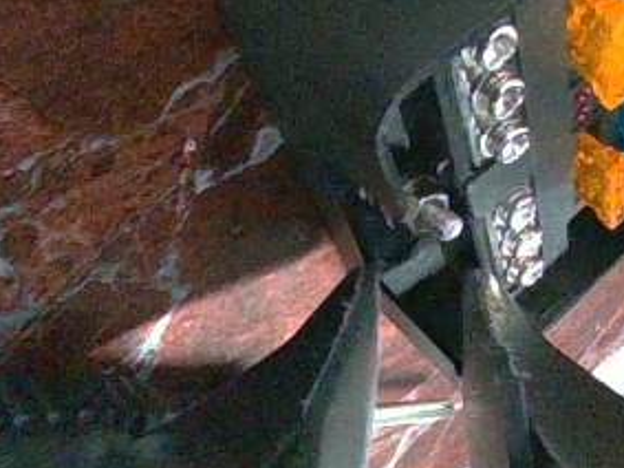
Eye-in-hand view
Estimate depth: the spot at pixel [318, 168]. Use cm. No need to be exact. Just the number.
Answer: 13
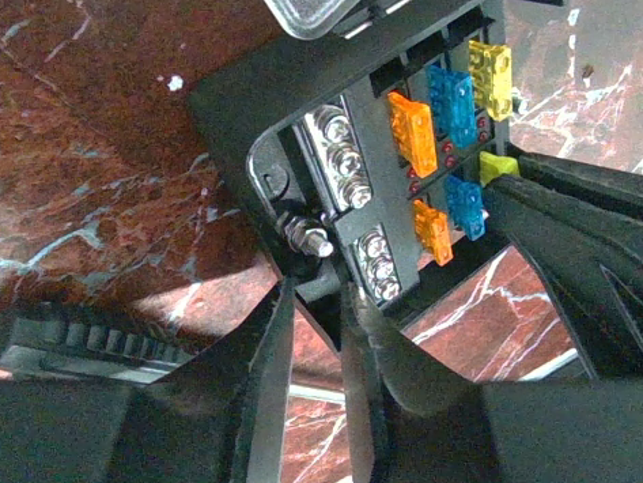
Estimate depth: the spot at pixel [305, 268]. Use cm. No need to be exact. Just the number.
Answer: 15
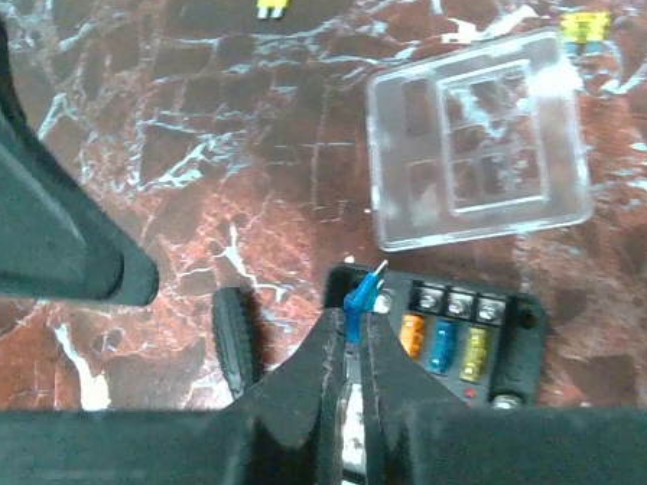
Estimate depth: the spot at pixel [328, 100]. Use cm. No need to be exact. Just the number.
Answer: 29
